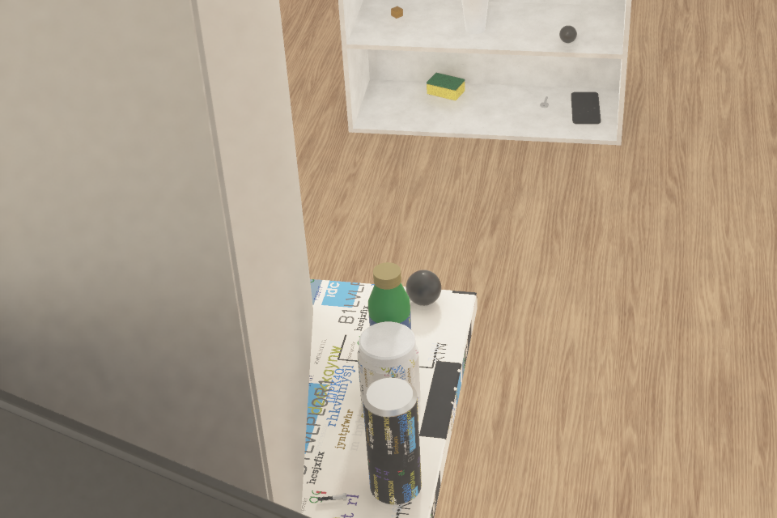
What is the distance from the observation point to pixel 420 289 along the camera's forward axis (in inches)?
60.70

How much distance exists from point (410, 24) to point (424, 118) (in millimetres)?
254

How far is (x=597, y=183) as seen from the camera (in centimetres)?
317.7

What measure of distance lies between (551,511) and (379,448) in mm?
1175

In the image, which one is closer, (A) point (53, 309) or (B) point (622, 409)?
(A) point (53, 309)

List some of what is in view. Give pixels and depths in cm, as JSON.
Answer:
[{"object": "ball", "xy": [423, 287], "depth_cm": 154.2}]

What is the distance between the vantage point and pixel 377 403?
4.108 feet

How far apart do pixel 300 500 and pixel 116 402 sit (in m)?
0.356

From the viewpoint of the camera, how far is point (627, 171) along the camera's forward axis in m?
3.211

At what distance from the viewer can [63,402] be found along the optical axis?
1.017 m

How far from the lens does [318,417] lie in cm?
143.1

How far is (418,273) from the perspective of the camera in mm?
1551

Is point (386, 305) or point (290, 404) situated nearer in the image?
point (290, 404)

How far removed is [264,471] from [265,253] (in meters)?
0.183

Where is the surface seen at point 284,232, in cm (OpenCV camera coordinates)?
(-10.1, -2.6, 127.8)

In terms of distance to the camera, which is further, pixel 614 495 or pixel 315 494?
pixel 614 495

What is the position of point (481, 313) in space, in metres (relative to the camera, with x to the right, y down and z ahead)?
(0.199, 0.117, 2.818)

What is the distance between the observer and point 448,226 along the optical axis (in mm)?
3070
